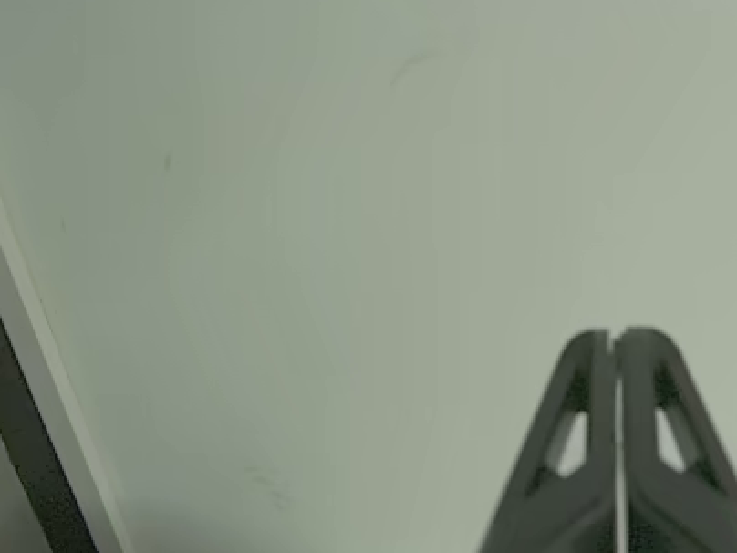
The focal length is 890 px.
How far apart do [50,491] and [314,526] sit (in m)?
0.23

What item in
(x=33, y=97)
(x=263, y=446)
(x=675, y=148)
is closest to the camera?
(x=675, y=148)

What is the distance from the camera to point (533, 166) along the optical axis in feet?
1.91

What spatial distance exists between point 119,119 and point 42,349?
21.2cm

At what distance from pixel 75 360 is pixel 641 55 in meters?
0.50

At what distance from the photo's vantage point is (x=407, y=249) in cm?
63.8

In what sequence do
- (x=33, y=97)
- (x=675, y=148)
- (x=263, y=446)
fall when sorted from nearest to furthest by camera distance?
(x=675, y=148) → (x=33, y=97) → (x=263, y=446)

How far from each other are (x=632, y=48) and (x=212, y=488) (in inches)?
20.38

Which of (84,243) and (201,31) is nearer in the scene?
(201,31)

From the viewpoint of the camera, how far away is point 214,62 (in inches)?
23.78

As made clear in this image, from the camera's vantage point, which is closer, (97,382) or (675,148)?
(675,148)

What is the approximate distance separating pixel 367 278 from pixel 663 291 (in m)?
0.21

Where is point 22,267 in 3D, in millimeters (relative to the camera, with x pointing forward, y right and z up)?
(727, -245, 7)

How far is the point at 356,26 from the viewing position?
56.5 centimetres

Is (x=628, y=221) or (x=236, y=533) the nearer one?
(x=628, y=221)

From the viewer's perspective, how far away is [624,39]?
524 mm

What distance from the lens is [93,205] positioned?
26.96 inches

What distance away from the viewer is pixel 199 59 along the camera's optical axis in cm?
60.6

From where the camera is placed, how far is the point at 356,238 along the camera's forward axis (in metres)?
0.64

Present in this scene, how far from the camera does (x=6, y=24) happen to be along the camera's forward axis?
0.63m

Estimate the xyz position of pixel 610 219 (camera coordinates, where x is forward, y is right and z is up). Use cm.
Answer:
(58.6, 16.2, 3.9)

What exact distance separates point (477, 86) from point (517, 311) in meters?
0.17

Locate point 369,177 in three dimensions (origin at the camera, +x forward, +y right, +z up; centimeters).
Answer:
(61.7, 0.3, 6.6)
